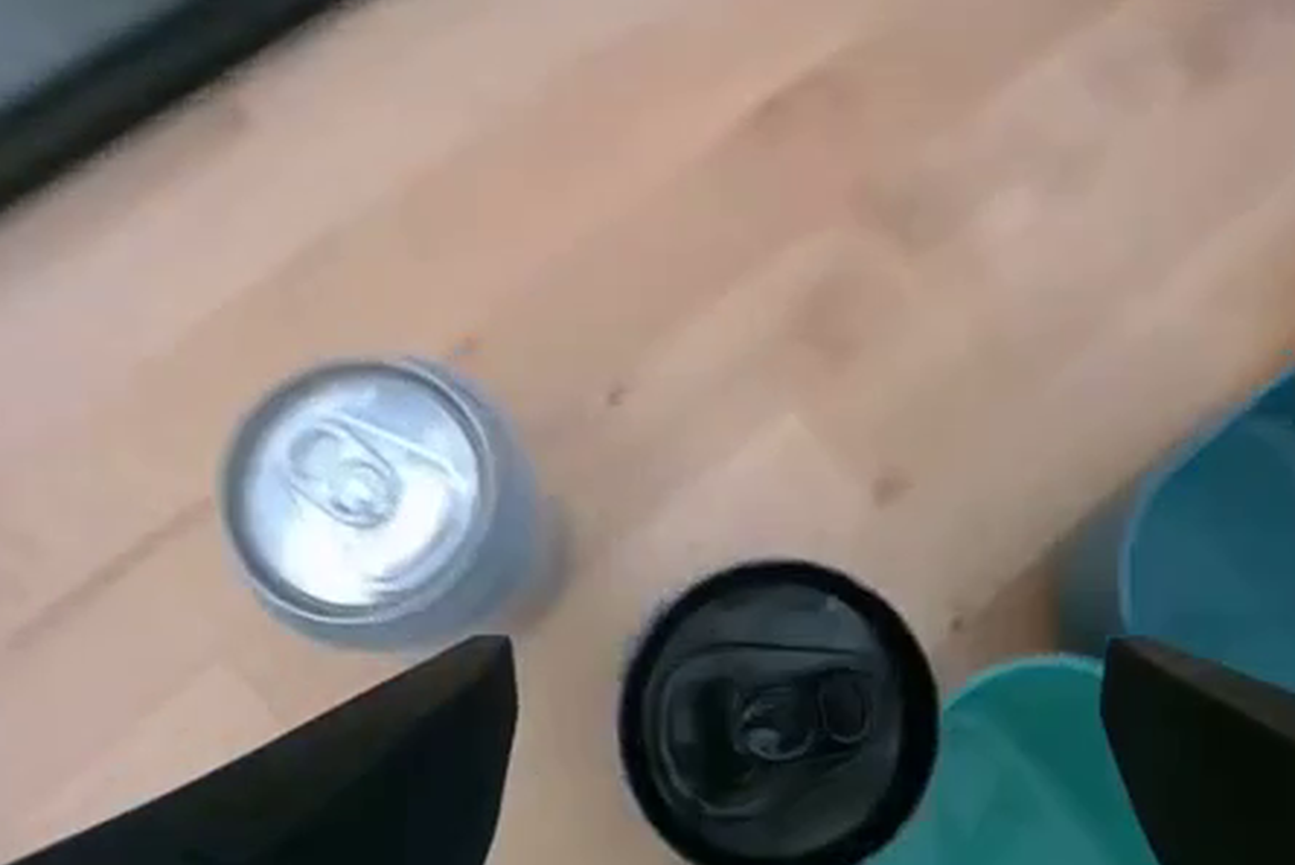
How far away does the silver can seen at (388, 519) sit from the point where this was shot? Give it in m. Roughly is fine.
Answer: approximately 0.19 m
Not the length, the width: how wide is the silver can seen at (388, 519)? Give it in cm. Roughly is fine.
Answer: approximately 6 cm
